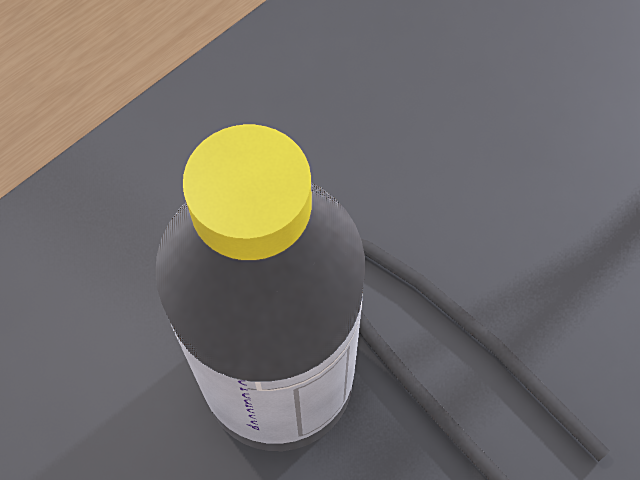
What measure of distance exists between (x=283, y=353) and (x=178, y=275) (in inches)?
1.38

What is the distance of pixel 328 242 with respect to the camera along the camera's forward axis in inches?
9.77

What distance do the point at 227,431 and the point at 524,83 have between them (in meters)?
0.206

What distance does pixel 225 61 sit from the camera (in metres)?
0.438

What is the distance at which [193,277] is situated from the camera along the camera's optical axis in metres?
0.245

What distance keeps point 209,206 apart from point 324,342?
60 mm

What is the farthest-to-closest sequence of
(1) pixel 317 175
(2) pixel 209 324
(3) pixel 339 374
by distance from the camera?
(1) pixel 317 175 > (3) pixel 339 374 > (2) pixel 209 324

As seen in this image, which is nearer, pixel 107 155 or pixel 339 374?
pixel 339 374

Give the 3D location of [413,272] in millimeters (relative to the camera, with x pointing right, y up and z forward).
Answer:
(38, -13, 386)

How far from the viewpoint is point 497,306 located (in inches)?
15.31

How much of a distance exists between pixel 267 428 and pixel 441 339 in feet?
0.298

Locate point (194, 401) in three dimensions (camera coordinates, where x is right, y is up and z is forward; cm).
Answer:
(-5.0, -6.4, 37.3)

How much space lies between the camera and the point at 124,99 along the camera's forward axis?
132.7 cm

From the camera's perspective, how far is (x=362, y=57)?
0.438 metres

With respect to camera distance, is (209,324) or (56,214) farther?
(56,214)

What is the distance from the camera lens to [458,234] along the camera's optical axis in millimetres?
402

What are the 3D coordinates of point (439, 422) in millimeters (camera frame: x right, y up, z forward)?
(46, -70, 363)

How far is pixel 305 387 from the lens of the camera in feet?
0.944

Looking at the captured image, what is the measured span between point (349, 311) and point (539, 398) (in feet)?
0.451

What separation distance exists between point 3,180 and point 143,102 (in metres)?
0.916

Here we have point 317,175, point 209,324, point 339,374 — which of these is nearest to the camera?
point 209,324

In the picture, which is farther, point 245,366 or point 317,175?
point 317,175

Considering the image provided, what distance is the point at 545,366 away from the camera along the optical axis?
1.242 ft
